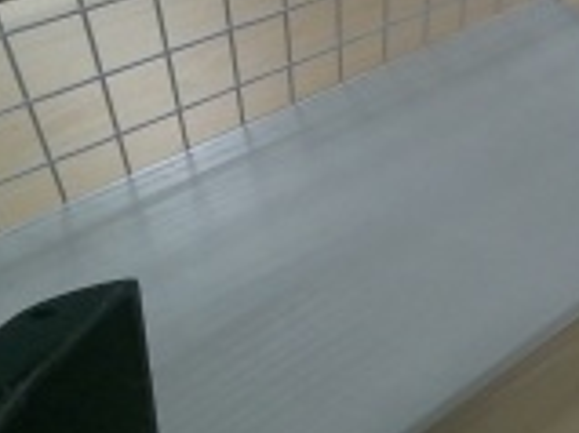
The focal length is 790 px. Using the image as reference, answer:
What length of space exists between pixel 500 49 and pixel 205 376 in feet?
0.72

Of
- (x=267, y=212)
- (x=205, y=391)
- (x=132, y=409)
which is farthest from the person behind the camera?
(x=267, y=212)

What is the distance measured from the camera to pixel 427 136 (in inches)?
12.98

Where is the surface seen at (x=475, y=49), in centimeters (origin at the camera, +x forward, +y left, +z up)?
(37.5, -9.0, 8.1)

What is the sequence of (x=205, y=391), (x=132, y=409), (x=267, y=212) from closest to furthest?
(x=132, y=409) → (x=205, y=391) → (x=267, y=212)

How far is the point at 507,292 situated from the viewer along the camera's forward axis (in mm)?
267

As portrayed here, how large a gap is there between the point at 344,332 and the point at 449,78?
151mm

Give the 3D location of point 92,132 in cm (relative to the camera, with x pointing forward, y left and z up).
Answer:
(37.3, 8.3, 3.6)

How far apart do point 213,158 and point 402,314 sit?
108 millimetres

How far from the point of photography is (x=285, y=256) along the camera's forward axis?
0.941 feet

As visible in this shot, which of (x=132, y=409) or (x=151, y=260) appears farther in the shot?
(x=151, y=260)

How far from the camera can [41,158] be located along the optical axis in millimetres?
362

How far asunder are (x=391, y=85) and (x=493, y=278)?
0.393ft

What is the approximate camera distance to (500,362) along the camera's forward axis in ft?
0.82

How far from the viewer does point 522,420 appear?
0.820 ft

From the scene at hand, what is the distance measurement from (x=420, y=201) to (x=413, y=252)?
27 millimetres

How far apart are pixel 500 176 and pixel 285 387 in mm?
126

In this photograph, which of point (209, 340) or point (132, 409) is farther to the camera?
point (209, 340)

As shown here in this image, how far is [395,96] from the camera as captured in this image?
1.152ft

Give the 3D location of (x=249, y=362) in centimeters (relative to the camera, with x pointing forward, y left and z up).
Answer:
(25.6, 1.2, -4.6)

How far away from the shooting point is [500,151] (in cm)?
32.1

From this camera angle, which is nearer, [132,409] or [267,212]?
[132,409]

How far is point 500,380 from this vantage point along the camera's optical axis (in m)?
0.26
